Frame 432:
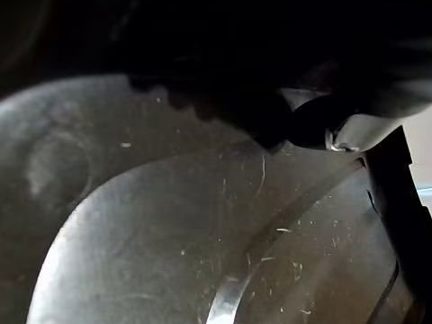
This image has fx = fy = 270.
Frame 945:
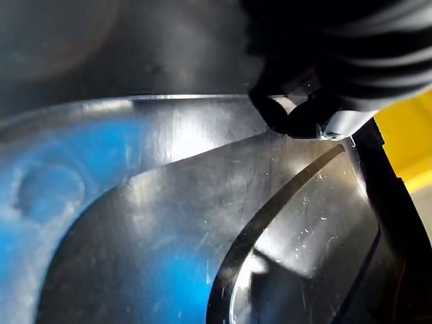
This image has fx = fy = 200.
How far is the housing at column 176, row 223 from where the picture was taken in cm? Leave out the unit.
8.0
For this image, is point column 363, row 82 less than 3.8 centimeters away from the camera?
No
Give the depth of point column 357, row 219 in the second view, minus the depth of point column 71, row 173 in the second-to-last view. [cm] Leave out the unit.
9.4
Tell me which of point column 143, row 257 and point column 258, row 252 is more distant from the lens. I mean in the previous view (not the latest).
point column 258, row 252
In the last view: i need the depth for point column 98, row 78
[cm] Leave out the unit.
6.4
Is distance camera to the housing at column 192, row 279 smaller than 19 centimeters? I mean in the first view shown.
Yes
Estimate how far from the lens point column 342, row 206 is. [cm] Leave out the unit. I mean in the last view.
15.0
